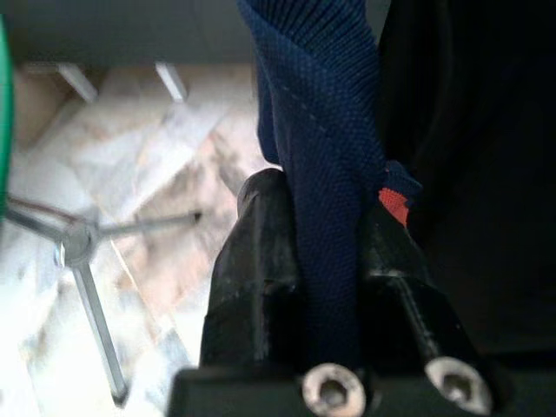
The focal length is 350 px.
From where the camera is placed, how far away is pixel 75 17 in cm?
90.7

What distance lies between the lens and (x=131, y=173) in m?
1.119

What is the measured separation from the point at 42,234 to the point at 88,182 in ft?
2.054

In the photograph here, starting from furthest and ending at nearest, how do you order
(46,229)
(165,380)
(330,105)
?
(165,380)
(46,229)
(330,105)

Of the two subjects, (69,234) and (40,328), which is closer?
(69,234)

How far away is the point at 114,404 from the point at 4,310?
45.5 centimetres

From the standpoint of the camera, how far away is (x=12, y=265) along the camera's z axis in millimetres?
1025

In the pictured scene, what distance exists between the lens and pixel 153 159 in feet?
3.711

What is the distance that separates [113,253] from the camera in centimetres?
97.2

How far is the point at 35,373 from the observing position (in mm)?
841

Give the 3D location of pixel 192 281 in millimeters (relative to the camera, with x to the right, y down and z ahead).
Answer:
(-219, 201, 879)

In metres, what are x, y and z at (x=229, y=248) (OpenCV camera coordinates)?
(-0.009, 0.008, 0.061)

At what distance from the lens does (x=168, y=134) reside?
3.859 ft

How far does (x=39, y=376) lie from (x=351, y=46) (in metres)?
1.072

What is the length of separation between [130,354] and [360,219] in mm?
910

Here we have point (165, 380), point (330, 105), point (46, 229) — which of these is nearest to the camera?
point (330, 105)

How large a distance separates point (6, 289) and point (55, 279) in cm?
15.3

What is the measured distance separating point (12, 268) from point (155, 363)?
22.64 inches

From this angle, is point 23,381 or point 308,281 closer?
point 308,281

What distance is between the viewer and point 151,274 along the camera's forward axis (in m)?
0.915

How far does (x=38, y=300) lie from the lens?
94.4 cm

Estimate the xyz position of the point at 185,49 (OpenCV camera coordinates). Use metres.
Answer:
(-0.248, -0.401, 0.922)

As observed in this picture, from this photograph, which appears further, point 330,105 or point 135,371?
point 135,371
